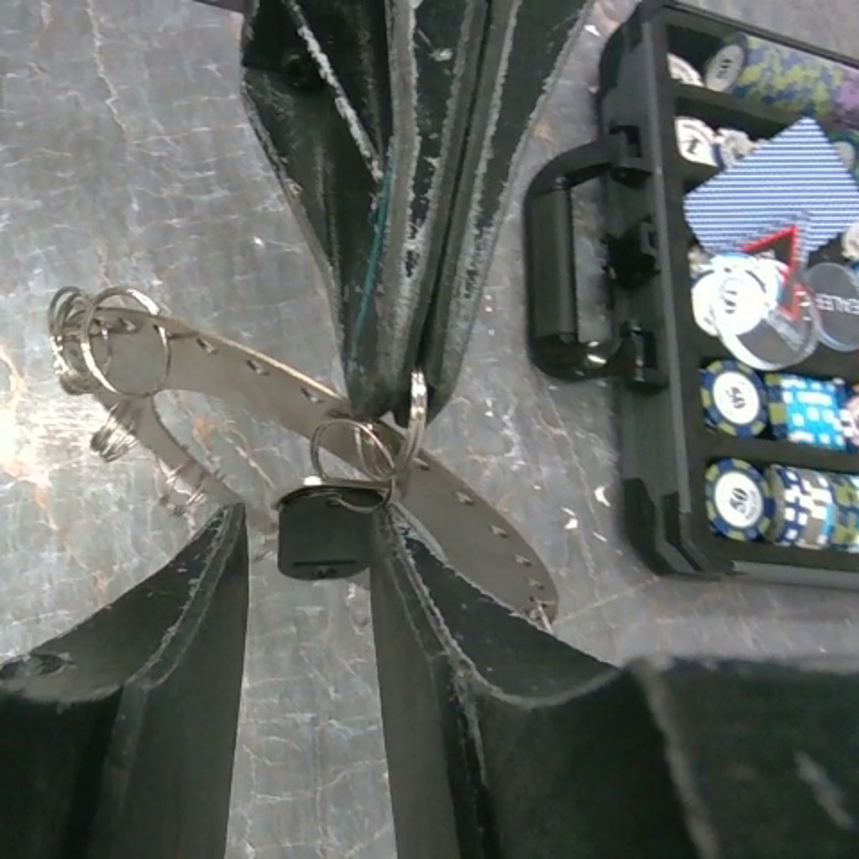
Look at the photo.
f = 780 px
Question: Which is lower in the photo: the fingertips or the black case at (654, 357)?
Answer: The fingertips

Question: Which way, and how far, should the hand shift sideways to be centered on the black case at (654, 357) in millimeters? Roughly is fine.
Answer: 170 mm to the right

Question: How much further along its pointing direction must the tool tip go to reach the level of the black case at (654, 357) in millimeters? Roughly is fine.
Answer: Approximately 191 mm

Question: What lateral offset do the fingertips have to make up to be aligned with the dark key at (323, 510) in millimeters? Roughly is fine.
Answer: 3 mm to the right

